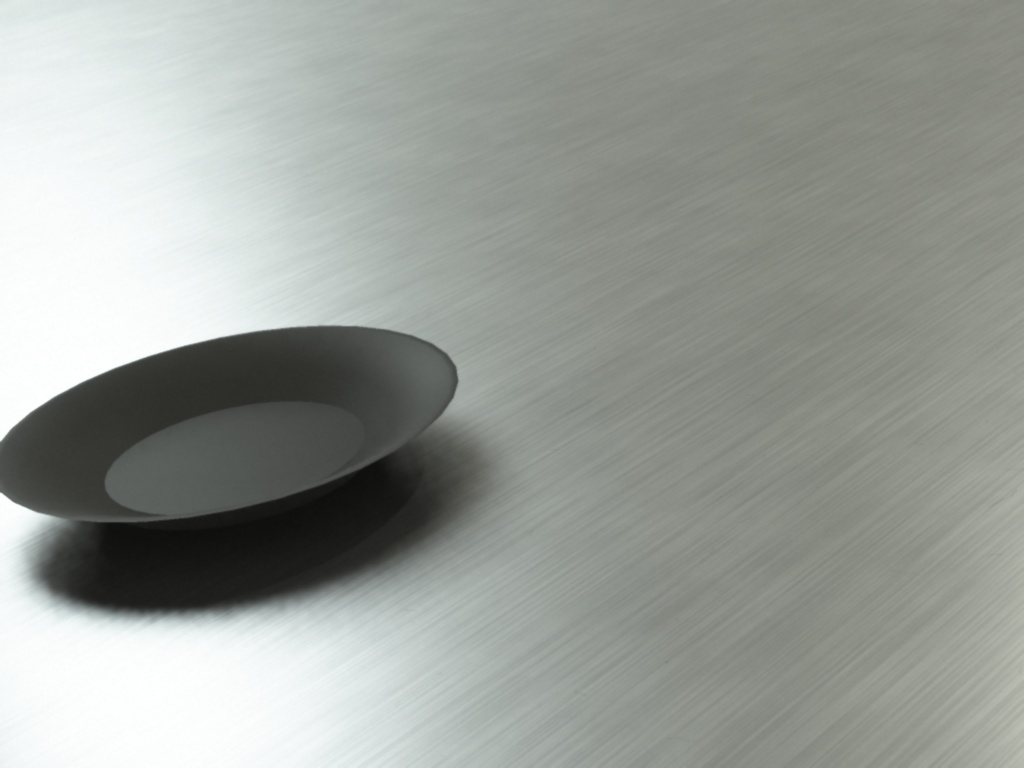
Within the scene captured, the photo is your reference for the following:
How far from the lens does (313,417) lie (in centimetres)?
68.3

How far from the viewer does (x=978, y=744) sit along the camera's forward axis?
0.445 meters

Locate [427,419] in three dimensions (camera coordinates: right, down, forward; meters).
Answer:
(-0.028, 0.012, 0.625)

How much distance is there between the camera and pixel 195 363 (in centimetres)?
72.0

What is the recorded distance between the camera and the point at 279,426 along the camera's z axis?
0.680 m

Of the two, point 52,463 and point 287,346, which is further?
point 287,346

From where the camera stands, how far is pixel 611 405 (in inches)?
26.11

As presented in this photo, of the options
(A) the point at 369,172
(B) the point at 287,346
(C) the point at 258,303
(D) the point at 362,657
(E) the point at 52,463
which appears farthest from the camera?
(A) the point at 369,172

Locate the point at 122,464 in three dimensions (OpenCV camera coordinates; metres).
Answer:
(-0.137, 0.028, 0.670)

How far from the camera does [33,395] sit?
2.495ft

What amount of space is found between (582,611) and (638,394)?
0.498 feet

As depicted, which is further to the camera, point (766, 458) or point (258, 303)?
point (258, 303)

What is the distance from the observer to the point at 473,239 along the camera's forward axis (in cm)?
86.4

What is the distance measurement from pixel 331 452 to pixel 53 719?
0.161m

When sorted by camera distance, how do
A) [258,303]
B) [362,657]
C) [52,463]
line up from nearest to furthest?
[362,657] → [52,463] → [258,303]

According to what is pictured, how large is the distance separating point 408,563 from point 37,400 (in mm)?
243

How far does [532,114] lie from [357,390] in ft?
1.329

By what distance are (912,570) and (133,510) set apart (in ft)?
0.846

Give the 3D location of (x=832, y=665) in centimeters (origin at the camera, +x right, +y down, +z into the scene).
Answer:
(8.2, 7.2, 48.6)

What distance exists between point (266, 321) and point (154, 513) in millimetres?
188

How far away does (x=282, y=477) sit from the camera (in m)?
0.638

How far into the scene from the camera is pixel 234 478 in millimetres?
643
